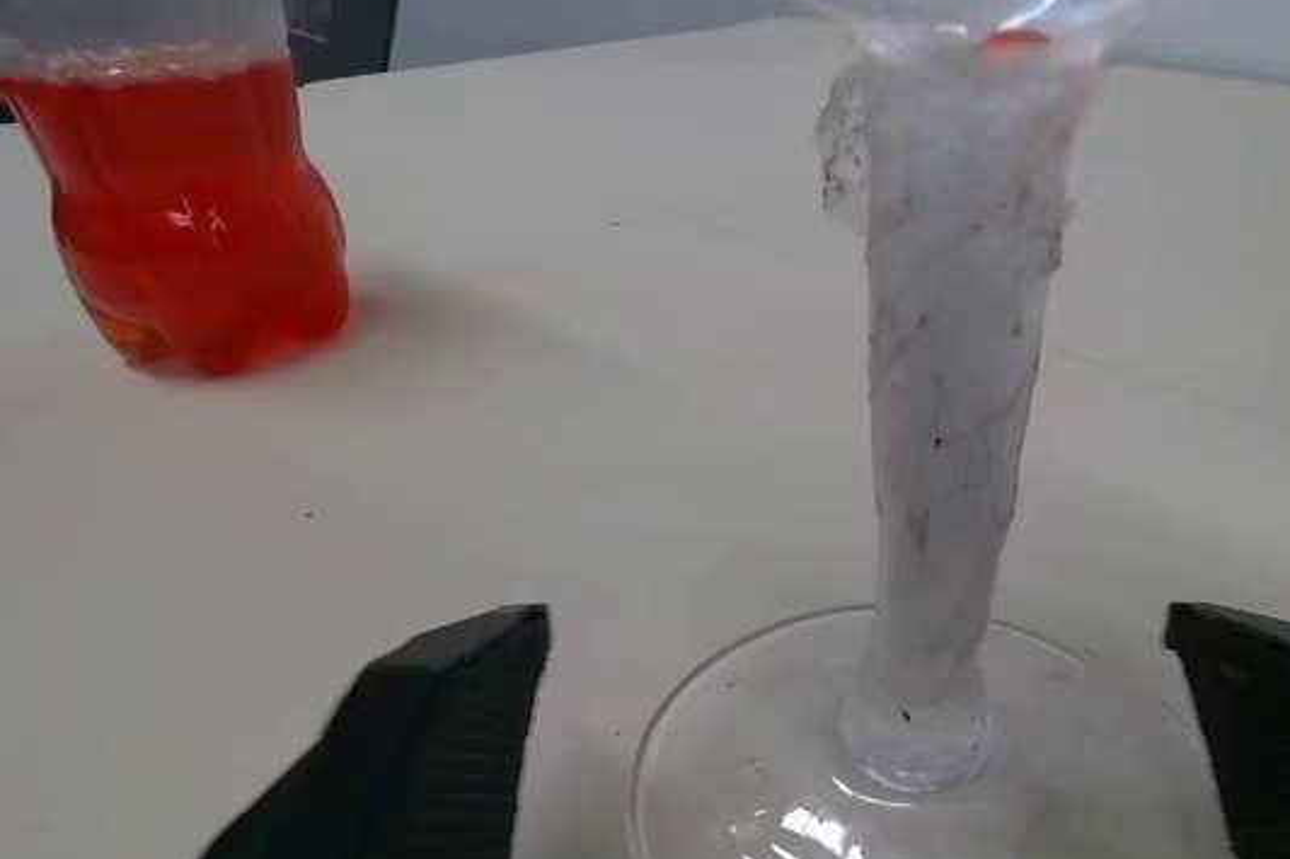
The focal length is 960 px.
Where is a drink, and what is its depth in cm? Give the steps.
Pixel: (197, 216)
Endpoints: (142, 65), (247, 366)
Apparent size = √((247 - 142)² + (366 - 65)²) = 319 px
True size ≈ 6.5 cm
Distance = focal length × true size / apparent size = 960 × 6.5 / 319 = 19.6 cm
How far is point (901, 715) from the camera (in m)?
0.113
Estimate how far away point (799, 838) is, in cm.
11.2
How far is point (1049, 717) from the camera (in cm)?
12.5
